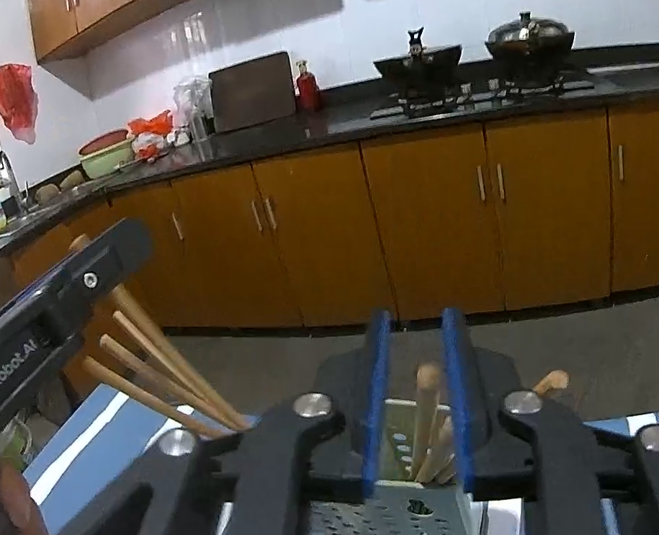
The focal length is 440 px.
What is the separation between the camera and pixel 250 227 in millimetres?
1580

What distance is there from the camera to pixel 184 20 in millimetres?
1863

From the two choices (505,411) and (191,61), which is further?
(191,61)

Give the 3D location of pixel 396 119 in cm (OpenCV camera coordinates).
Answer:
(19.8, -45.3, 129.1)

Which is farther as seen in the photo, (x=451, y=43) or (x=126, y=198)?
(x=126, y=198)

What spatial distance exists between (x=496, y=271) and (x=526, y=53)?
2.440ft

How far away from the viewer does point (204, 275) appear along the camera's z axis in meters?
1.77

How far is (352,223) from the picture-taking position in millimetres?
1458

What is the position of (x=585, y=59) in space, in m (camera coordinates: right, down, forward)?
(1.008, -0.827, 1.411)

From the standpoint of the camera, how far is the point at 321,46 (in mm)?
1737

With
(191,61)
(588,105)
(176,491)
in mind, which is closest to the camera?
(176,491)

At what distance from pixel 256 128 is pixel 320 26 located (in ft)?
1.70

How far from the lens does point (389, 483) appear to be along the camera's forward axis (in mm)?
229

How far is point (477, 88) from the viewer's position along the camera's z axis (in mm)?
1320

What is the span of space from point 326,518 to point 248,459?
0.27 metres

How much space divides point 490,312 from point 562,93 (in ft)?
2.63

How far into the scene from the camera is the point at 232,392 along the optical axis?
5.238ft
